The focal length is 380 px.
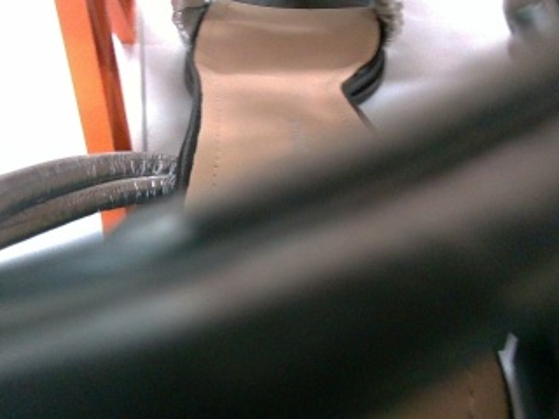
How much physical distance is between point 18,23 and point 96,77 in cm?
13.7

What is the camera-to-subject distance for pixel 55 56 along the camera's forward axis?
173 mm

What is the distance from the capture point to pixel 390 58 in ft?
0.612

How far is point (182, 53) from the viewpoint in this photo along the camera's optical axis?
17.1 cm

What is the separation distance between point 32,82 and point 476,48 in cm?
21.6

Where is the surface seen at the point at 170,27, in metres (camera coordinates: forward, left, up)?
(0.180, 0.052, 0.087)

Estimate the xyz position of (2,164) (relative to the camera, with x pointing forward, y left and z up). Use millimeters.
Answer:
(139, 102, 16)

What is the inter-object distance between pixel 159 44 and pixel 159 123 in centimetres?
4.9

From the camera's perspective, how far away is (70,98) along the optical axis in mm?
160

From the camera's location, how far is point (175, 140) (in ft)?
0.470

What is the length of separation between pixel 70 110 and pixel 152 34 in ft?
0.172

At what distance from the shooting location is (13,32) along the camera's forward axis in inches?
7.02

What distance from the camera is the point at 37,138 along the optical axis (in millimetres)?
147

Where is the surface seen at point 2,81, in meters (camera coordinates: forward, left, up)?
(0.161, 0.119, 0.055)

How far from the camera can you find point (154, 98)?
15.3 cm

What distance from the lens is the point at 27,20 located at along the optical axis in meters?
0.184
